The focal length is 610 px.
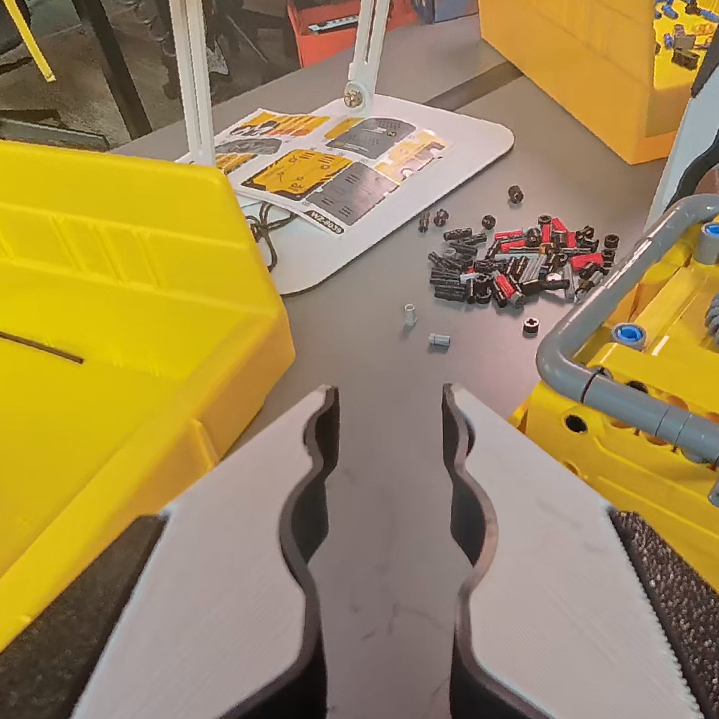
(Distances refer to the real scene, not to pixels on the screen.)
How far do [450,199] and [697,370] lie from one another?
0.954 ft

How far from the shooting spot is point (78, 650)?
0.071 m

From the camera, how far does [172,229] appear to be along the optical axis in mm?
250

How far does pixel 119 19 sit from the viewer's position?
2.990 m

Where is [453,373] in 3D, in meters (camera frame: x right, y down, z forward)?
(0.045, 0.010, 0.282)

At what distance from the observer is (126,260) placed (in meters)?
0.272

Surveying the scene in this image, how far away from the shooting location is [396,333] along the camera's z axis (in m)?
0.308

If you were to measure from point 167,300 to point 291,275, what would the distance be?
95 millimetres

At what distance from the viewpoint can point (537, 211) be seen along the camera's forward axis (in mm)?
370

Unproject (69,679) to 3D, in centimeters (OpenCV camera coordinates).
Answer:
(-3.3, 3.7, 6.7)

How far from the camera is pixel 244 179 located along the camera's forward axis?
425mm

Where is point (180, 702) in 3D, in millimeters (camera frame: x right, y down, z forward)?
(-20, 39, 64)

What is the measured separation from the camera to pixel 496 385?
27.1 centimetres

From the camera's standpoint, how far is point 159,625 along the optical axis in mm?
74
